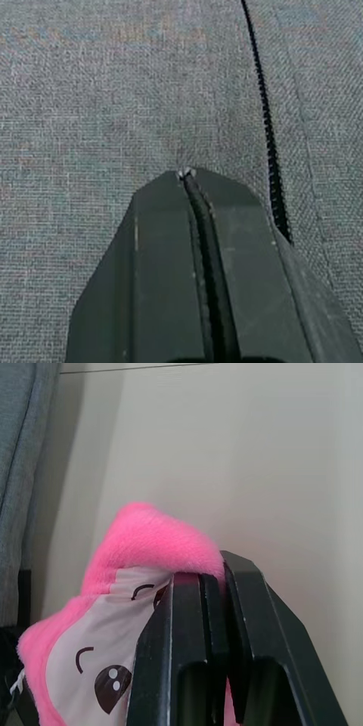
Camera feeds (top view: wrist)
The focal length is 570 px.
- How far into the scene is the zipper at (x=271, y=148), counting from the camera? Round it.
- That's 11 centimeters.
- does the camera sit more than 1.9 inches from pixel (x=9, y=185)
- Yes
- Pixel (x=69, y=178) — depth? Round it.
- 10 centimeters, roughly.
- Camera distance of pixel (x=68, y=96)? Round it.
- I'd say 12 centimeters.
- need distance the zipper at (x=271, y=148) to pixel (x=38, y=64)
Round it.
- Looks like 6 centimeters.
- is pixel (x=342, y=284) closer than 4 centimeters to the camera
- No
